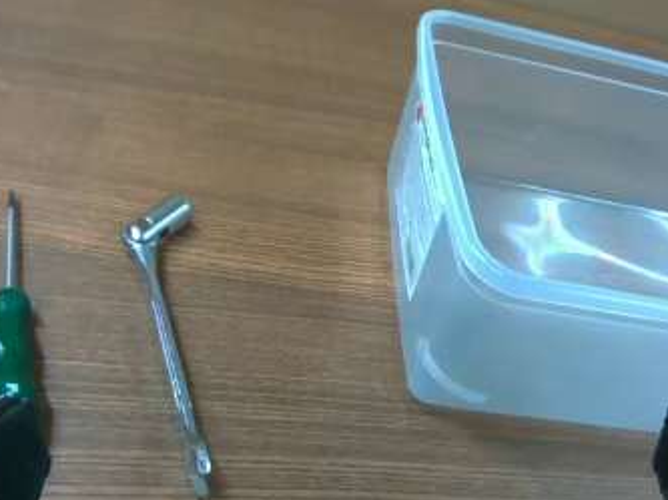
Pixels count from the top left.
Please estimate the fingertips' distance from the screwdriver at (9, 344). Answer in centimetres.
Approximately 19.2cm.

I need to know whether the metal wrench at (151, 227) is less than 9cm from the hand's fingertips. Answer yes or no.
No.

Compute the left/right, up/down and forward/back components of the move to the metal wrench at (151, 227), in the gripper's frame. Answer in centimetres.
9.4cm left, 7.1cm down and 19.1cm forward.

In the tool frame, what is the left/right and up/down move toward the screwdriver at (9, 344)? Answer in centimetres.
12.7cm left and 8.0cm down.

